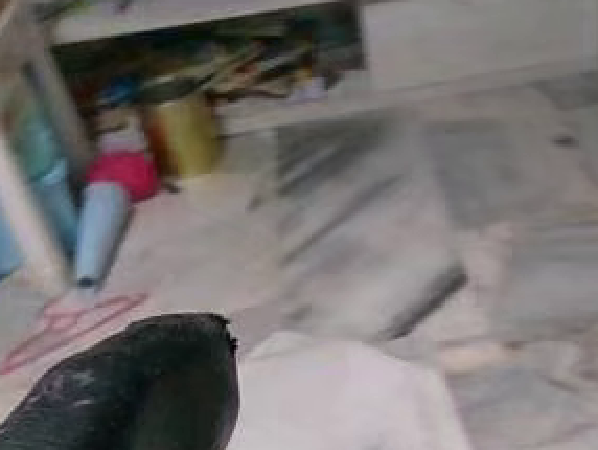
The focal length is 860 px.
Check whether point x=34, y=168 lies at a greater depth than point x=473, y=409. yes
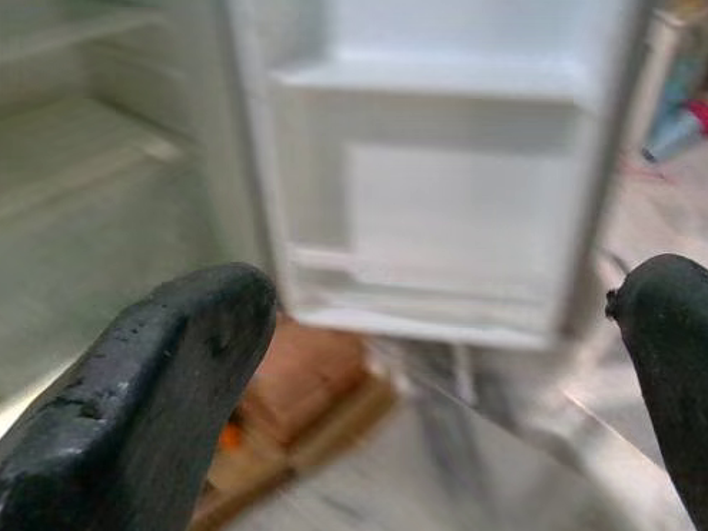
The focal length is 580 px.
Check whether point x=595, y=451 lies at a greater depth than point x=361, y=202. yes
